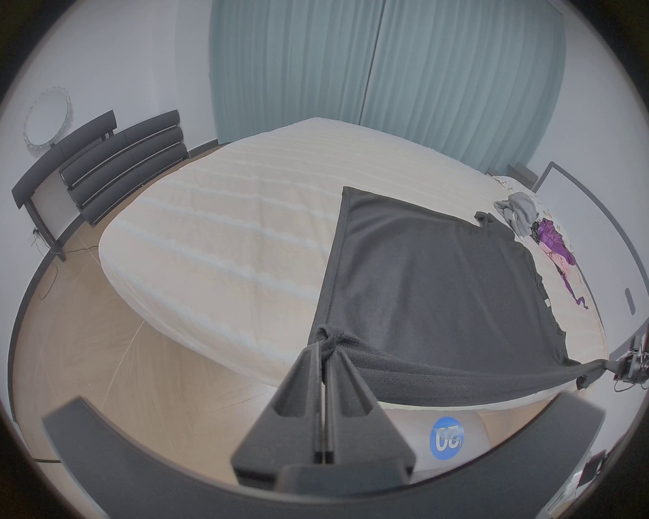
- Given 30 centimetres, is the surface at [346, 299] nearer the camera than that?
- yes
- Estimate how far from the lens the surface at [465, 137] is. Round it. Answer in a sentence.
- The surface at [465, 137] appears at a camera distance of 107 centimetres.
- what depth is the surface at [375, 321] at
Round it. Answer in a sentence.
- From the lens, the surface at [375, 321] is about 19 centimetres away.
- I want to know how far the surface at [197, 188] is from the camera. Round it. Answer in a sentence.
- From where the picture was taken, the surface at [197, 188] is about 32 centimetres away.
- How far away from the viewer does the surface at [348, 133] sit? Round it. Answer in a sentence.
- The surface at [348, 133] sits 80 centimetres from the camera.
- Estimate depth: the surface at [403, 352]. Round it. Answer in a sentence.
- In camera coordinates, the surface at [403, 352] has a depth of 17 centimetres.
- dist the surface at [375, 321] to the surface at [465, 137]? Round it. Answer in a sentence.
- The actual distance between the surface at [375, 321] and the surface at [465, 137] is close to 186 centimetres.
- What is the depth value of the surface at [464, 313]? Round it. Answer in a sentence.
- The distance from the camera to the surface at [464, 313] is 21 centimetres.
